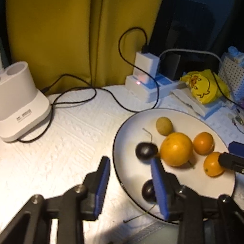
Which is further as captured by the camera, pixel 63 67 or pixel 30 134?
pixel 63 67

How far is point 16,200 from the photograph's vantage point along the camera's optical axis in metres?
0.12

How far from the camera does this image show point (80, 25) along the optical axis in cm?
18.6

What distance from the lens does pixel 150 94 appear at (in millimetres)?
277

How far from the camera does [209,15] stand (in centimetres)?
34.5

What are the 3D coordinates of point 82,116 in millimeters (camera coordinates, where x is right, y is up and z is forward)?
(-66, 10, 238)

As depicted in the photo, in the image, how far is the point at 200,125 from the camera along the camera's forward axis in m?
0.22

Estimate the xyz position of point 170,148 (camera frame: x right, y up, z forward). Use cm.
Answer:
(5.6, -3.0, 16.2)

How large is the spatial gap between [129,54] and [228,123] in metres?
0.27

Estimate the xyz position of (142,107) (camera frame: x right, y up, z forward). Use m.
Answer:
(0.039, 0.027, 0.277)

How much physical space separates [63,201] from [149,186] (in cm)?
9.6

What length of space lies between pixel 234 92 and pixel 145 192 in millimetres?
396

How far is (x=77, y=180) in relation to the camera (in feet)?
0.52

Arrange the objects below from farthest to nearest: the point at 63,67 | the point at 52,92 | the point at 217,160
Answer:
1. the point at 52,92
2. the point at 63,67
3. the point at 217,160

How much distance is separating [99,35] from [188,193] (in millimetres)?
260

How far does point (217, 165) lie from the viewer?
0.16 metres

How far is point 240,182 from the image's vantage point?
0.562 feet

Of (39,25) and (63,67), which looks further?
(63,67)

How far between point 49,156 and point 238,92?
0.48 meters

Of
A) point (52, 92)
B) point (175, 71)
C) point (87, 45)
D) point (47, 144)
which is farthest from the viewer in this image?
point (175, 71)

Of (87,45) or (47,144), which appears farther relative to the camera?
(87,45)

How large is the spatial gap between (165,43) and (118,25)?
0.18m

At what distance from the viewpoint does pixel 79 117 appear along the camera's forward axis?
234mm
